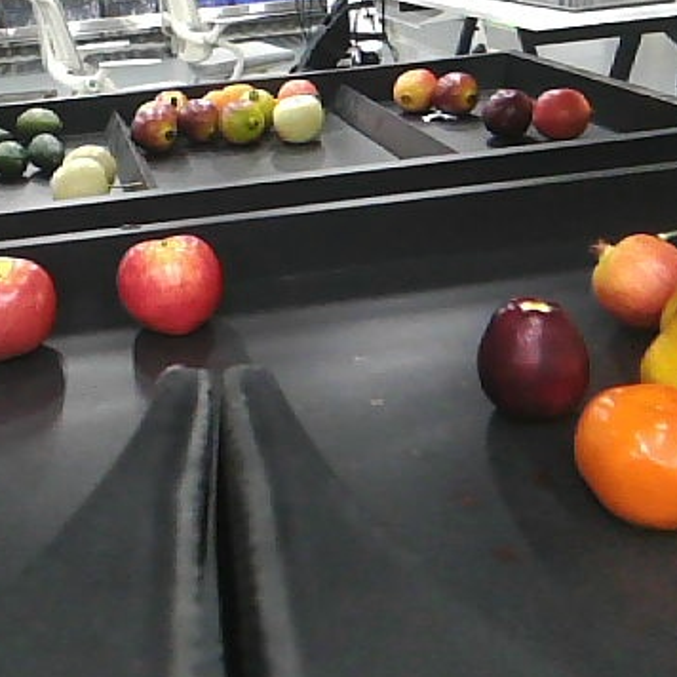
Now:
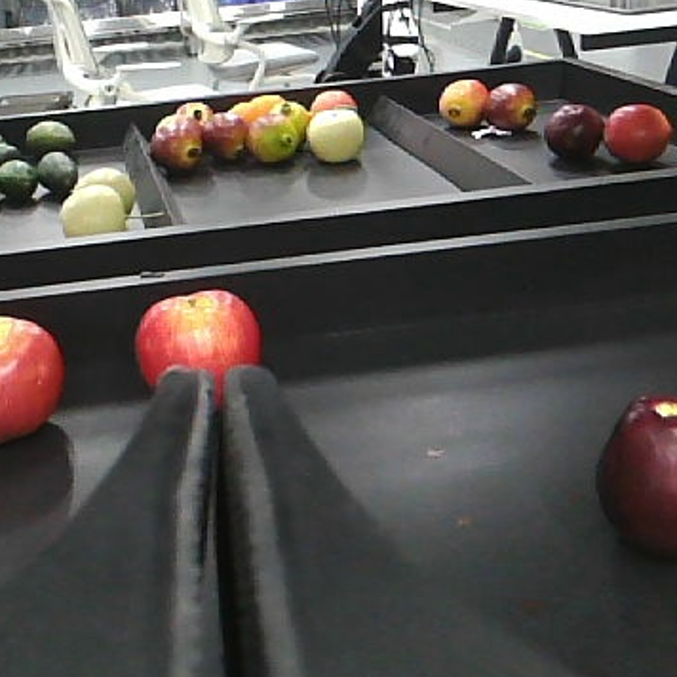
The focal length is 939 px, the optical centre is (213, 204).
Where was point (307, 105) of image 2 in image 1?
[273, 93]
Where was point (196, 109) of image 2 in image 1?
[173, 96]
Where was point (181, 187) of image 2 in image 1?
[159, 165]
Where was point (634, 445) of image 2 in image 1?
[501, 333]
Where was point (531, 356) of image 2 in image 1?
[448, 290]
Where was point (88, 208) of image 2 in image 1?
[74, 178]
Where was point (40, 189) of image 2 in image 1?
[31, 167]
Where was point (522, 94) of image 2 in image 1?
[465, 81]
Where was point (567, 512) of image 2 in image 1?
[459, 394]
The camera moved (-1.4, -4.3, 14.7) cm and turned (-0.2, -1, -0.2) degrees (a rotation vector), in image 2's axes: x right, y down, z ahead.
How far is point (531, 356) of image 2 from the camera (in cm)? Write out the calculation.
Same point in image 1: (448, 290)
Lens distortion: small
Corrected for the turn = (448, 290) rotated by (0.2, 1, 0.2) degrees = (465, 288)
Disparity in y = 288 - 356 = -68 px
Pixels from centre = 288 - 204 = 84 px
Depth = (focal length · move down - pixels from centre · move ahead) / disparity = (939 · (-4.3) - 84 · 14.7) / (-68) = (-4037.7 - 1234.8) / (-68) = -5272.5 / (-68) = 77.5 cm
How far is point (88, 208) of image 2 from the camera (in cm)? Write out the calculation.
Same point in image 1: (74, 178)
Lens distortion: small
Corrected for the turn = (74, 178) rotated by (0.2, 1, 0.2) degrees = (91, 174)
Disparity in y = 174 - 208 = -34 px
Pixels from centre = 174 - 204 = -30 px
Depth = (focal length · move down - pixels from centre · move ahead) / disparity = (939 · (-4.3) - (-30) · 14.7) / (-34) = (-4037.7 - (-441)) / (-34) = -3596.7 / (-34) = 105.8 cm
